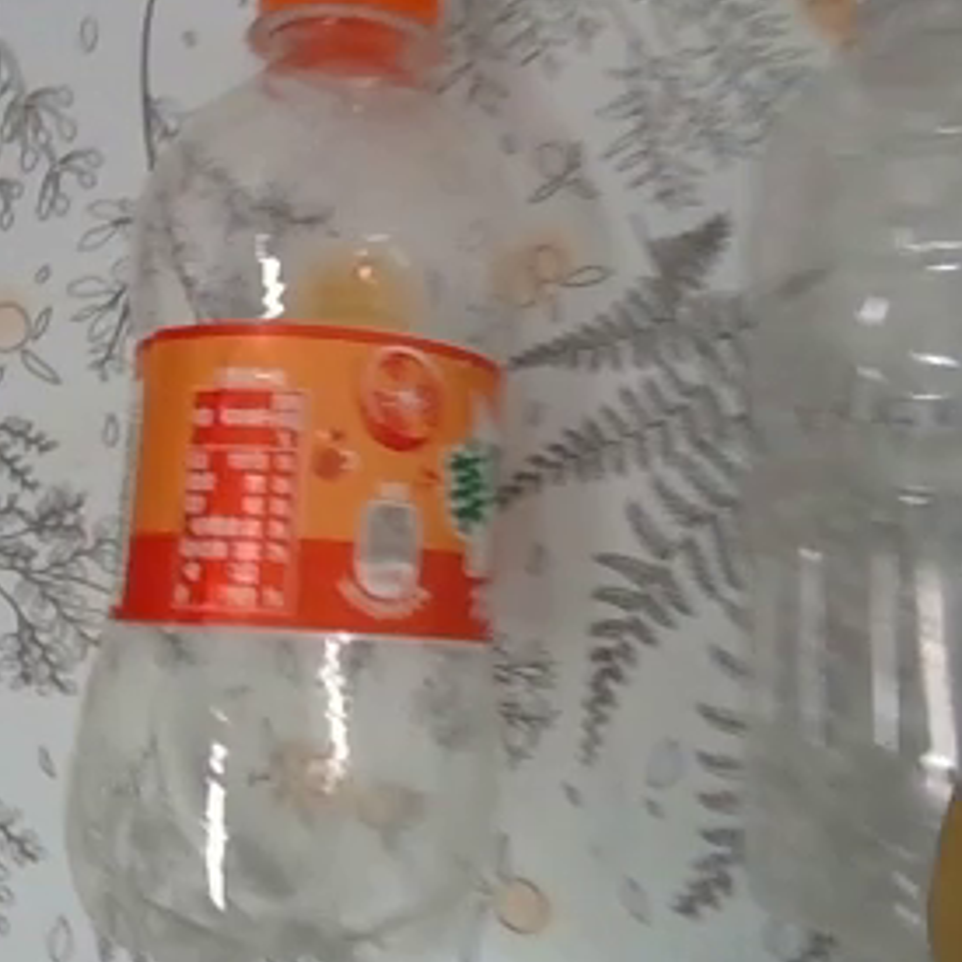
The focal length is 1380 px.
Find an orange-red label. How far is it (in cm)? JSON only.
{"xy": [313, 491], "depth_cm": 18.5}
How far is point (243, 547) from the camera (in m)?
0.18
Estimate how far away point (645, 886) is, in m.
0.23
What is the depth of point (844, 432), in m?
0.20
